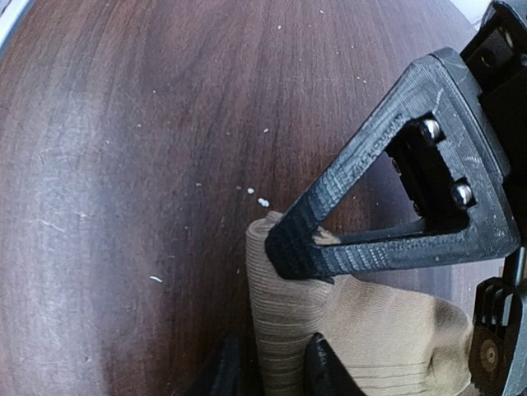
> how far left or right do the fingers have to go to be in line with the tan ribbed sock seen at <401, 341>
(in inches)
2.7 in to the right
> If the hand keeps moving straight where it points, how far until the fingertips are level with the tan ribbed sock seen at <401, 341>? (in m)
~0.020 m
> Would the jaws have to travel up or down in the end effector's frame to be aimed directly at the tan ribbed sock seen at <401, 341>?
down
